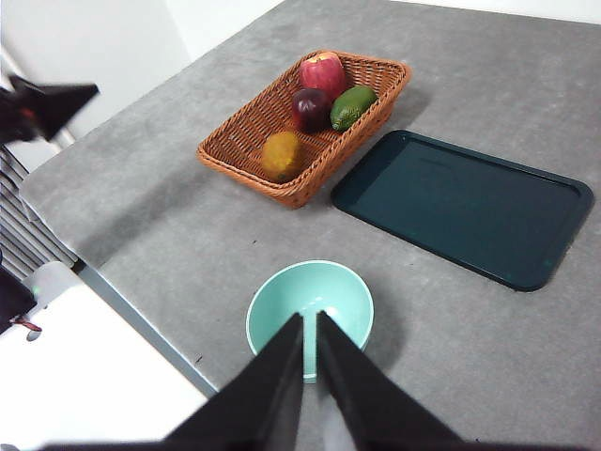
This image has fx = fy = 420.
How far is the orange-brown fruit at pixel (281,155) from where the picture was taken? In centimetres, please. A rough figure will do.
Close to 55 cm.
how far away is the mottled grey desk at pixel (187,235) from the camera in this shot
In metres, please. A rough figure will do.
0.57 m, roughly.
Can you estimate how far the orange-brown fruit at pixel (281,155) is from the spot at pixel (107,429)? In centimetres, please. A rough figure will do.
Roughly 36 cm in a straight line.
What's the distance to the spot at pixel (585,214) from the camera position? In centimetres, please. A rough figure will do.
The depth is 45 cm.
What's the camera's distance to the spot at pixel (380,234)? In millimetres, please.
Depth: 501 mm.
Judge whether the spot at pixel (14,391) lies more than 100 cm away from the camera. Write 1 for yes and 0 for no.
0
